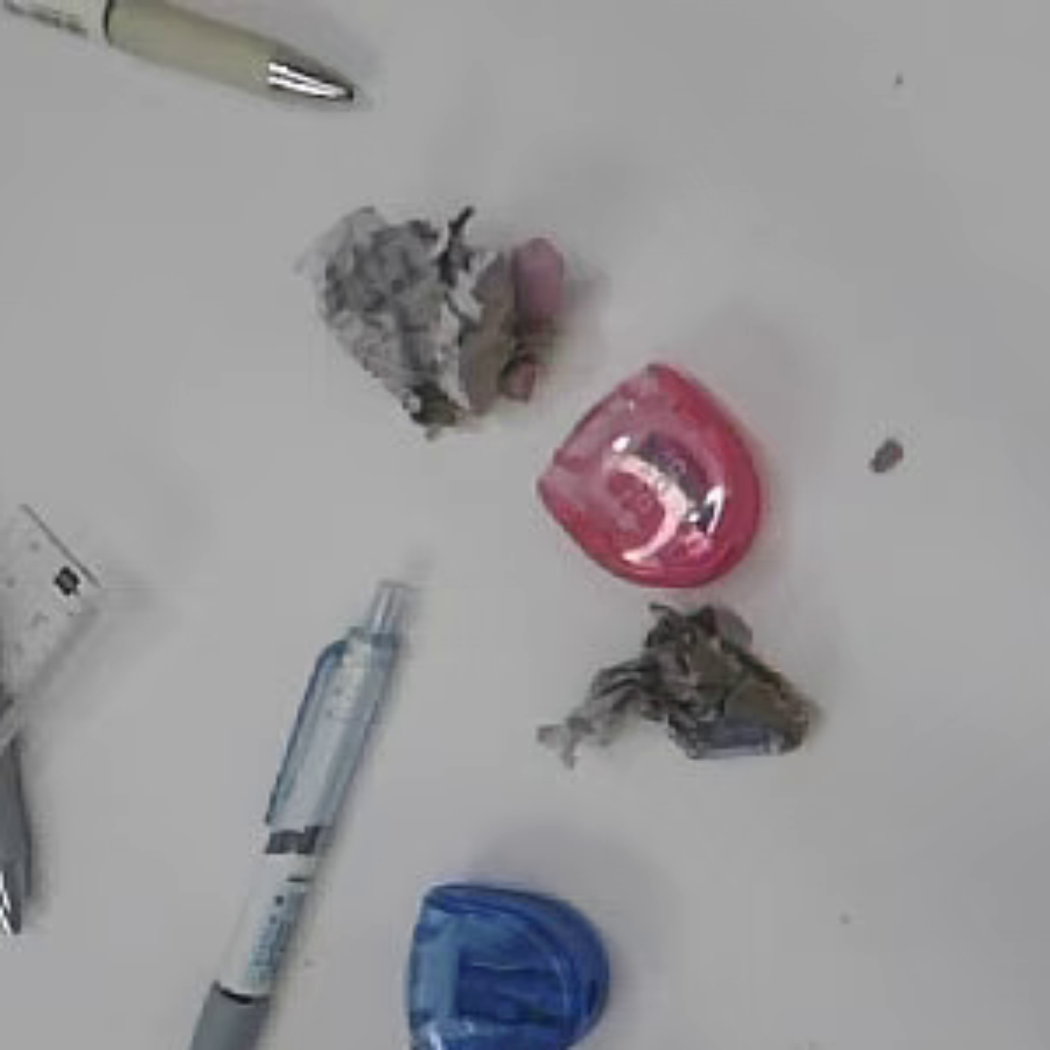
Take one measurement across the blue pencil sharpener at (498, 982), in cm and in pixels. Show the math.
Actual size ≈ 4.0 cm
Endpoints: (411, 968), (605, 1000)
Size in pixels = √((605 - 411)² + (1000 - 968)²) = 197 px
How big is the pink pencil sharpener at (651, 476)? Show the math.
Actual size ≈ 4.2 cm
Endpoints: (588, 413), (736, 561)
Size in pixels = √((736 - 588)² + (561 - 413)²) = 209 px
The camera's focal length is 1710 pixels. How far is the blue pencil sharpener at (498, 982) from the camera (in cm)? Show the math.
Distance from the camera = focal length · actual size / size in pixels = 1710 · 4.0 / 197 = 34.7 cm
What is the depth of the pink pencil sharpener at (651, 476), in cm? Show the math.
Distance from the camera = focal length · actual size / size in pixels = 1710 · 4.2 / 209 = 34.4 cm
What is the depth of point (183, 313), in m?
0.37
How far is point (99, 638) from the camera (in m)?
0.38
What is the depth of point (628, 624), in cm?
35.1
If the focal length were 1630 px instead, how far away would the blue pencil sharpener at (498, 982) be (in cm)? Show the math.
Distance from the camera = focal length · actual size / size in pixels = 1630 · 4.0 / 197 = 33.1 cm
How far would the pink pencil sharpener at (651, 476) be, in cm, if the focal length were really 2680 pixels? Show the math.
Distance from the camera = focal length · actual size / size in pixels = 2680 · 4.2 / 209 = 53.9 cm
